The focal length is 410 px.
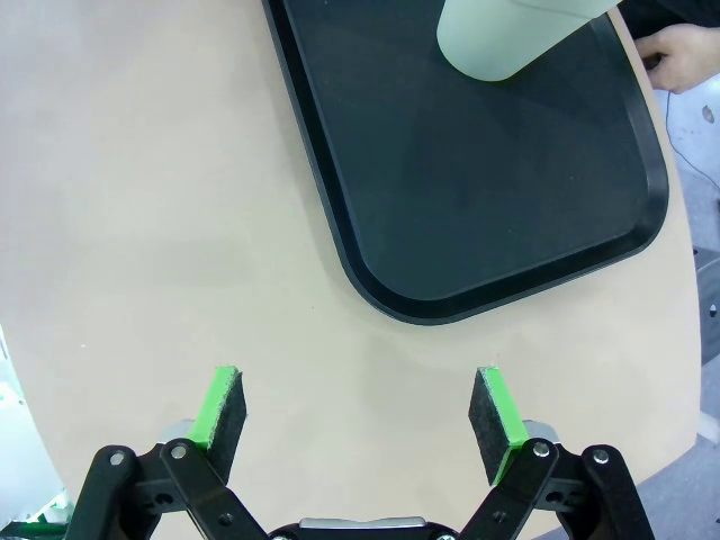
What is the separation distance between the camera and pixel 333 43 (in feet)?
0.812

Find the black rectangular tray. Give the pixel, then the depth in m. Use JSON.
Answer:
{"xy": [473, 191], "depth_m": 0.259}

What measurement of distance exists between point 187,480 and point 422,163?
230 millimetres

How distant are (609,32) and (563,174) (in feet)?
0.469

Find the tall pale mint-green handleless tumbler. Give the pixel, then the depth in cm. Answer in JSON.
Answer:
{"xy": [506, 39], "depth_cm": 18.3}

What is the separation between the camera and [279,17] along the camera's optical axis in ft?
0.784

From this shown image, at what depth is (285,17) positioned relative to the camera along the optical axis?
242mm

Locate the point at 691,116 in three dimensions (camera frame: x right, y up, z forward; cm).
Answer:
(126.9, 62.6, 108.8)

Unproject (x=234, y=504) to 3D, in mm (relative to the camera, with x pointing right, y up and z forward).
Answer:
(-27, -48, 74)

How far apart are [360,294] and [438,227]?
2.64 inches

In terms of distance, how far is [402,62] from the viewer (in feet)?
0.820

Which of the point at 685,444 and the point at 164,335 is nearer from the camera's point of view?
the point at 164,335

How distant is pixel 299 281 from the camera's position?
264 mm

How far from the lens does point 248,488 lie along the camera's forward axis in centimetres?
27.6

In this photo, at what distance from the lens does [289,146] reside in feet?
0.840

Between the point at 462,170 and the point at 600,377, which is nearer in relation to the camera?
the point at 462,170

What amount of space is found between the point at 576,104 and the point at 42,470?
69.5cm

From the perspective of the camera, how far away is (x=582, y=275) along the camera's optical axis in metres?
0.255

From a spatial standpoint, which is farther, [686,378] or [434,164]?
[686,378]
